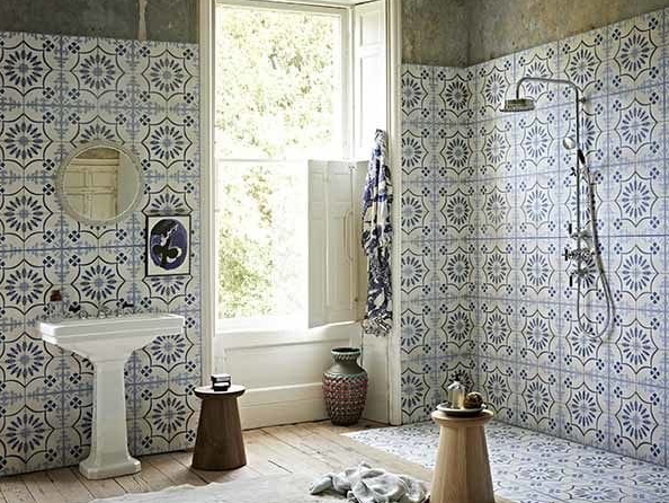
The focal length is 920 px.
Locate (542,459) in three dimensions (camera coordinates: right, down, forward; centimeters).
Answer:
(123, 123, 545)

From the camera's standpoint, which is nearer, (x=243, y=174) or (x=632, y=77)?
(x=632, y=77)

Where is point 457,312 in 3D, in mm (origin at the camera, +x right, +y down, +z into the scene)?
(906, 451, 6767)

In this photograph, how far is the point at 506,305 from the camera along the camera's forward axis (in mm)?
6448

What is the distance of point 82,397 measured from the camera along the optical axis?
5.50 metres

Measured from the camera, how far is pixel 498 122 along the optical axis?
6484 millimetres

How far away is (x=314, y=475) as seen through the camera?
5174 mm

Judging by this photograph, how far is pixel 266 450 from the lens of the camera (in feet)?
19.0

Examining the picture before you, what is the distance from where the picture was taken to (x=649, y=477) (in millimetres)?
5020

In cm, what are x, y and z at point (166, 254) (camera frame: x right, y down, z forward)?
(-105, 2, 575)

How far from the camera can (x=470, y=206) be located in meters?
6.79

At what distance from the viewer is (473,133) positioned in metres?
6.76

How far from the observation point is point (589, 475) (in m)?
5.09

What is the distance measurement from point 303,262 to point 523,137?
5.85 ft

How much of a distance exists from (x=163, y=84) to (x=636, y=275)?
308 centimetres

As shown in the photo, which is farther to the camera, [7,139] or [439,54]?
[439,54]

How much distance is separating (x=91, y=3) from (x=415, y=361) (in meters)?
3.24

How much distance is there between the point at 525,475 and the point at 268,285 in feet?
7.70

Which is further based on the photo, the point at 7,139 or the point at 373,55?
the point at 373,55

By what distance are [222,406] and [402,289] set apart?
67.8 inches

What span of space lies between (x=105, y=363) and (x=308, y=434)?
63.9 inches
